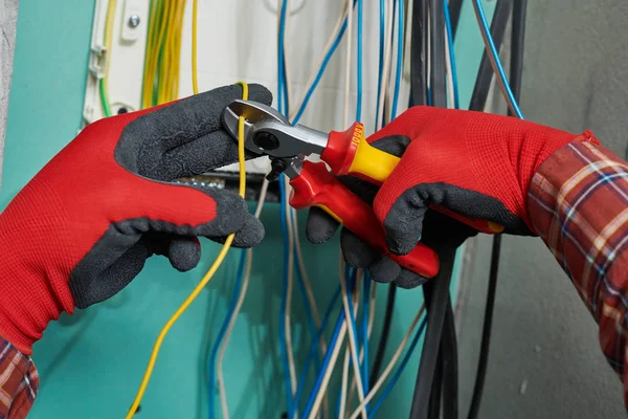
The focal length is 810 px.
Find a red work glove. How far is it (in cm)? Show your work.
Pixel: (450, 182)
Edge pixels: (316, 241), (590, 134)
Apparent span = sqrt((590 - 316)^2 + (241 - 134)^2) = 294 px
Actual span ≈ 19.5 cm
Depth = focal length * actual span / apparent span = 810 * 19.5 / 294 = 53.7 cm
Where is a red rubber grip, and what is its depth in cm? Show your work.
Pixel: (354, 216)
Edge pixels: (297, 176), (435, 273)
Apparent span = sqrt((435 - 297)^2 + (273 - 176)^2) = 169 px
Actual span ≈ 12.2 cm
Depth = focal length * actual span / apparent span = 810 * 12.2 / 169 = 58.5 cm
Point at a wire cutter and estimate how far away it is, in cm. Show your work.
Pixel: (324, 181)
Edge pixels: (230, 104), (438, 257)
Apparent span = sqrt((438 - 230)^2 + (257 - 104)^2) = 258 px
Actual span ≈ 17.6 cm
Depth = focal length * actual span / apparent span = 810 * 17.6 / 258 = 55.3 cm
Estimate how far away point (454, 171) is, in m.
0.54
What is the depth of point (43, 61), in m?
0.66
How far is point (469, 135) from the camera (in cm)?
54.5
